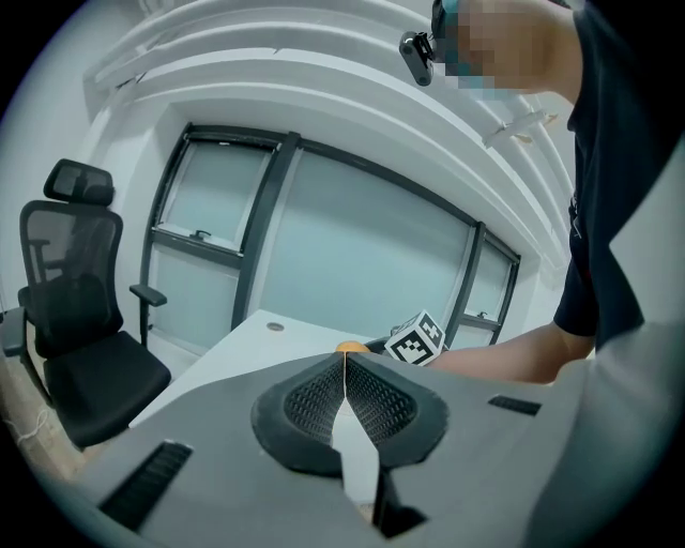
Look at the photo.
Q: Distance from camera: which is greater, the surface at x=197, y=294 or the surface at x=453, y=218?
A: the surface at x=453, y=218
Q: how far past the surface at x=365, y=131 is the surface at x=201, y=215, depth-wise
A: 19.0 centimetres
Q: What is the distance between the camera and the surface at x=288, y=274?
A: 107.8 centimetres
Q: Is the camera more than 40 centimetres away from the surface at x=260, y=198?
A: yes
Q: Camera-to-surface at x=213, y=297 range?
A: 99.1 centimetres
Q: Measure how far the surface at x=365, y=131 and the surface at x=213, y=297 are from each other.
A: 147.3 centimetres
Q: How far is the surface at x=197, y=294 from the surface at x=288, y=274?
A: 74.5 centimetres
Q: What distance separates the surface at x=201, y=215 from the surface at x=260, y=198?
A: 52.4 centimetres
